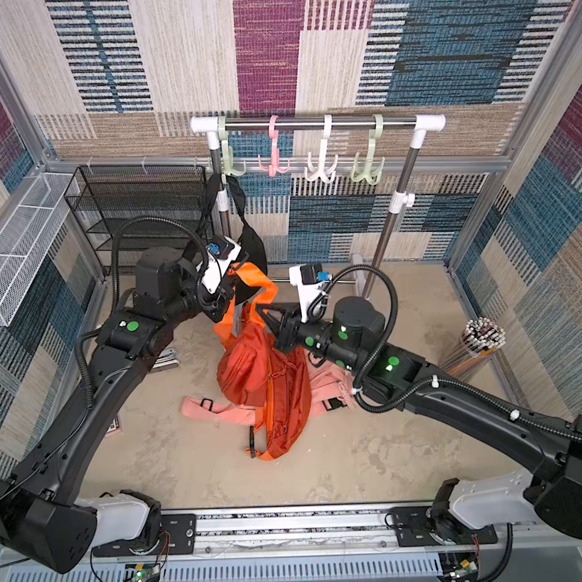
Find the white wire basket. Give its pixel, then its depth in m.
(40, 203), 0.907 m
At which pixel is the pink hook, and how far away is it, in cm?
(274, 170), 76.0 cm
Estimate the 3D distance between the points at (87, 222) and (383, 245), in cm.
86.2
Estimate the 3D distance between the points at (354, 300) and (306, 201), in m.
0.625
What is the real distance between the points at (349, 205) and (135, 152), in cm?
61.5
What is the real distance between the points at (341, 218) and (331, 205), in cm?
5.8
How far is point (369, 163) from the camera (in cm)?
73.8
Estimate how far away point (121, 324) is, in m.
0.503
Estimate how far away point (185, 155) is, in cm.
95.3
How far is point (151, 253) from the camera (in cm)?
53.2
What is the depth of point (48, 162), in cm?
92.4
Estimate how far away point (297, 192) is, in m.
1.060
